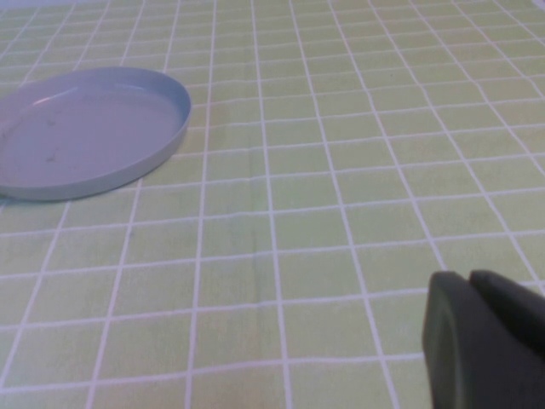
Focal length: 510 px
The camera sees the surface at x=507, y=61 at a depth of 20.3in.
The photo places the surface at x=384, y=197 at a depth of 14.6in.
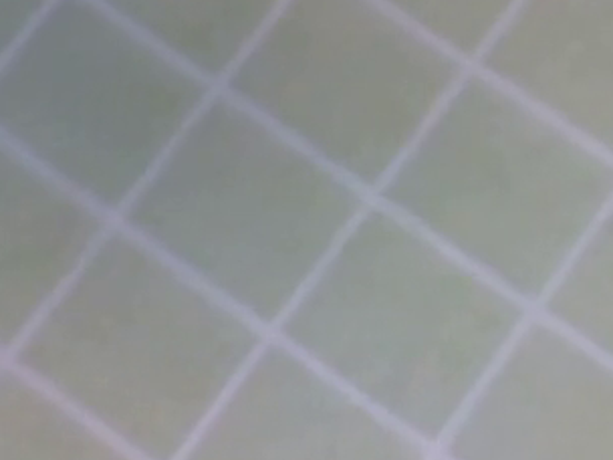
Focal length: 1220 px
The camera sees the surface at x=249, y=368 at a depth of 11.9in.
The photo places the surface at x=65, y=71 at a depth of 12.6in.
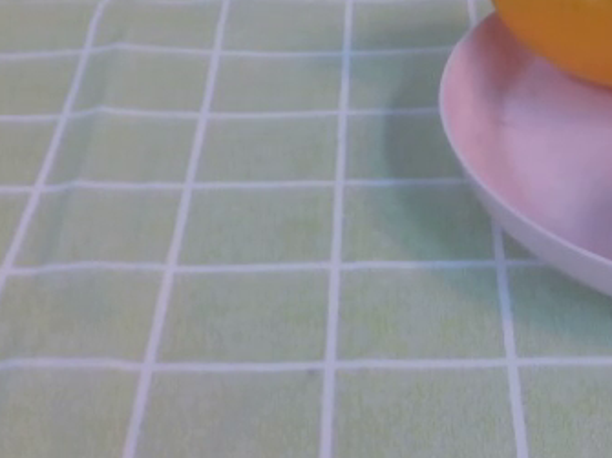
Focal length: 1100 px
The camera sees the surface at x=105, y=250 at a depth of 13.3in.
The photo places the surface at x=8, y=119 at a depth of 15.6in.
